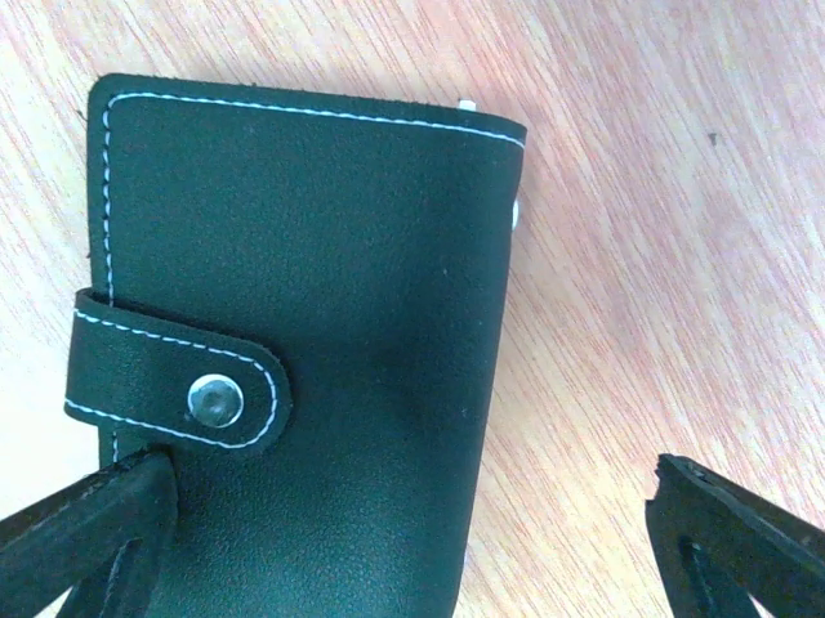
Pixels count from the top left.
(1) 10 mm of clearance, enough for the snap strap at [194, 386]? (Y/N)
Solution: N
(2) What would the snap strap at [194, 386] measure tip to tip in mm? Number only.
Solution: 40
(3) Depth of the snap strap at [194, 386] from the viewer in mm? Number only.
Solution: 89
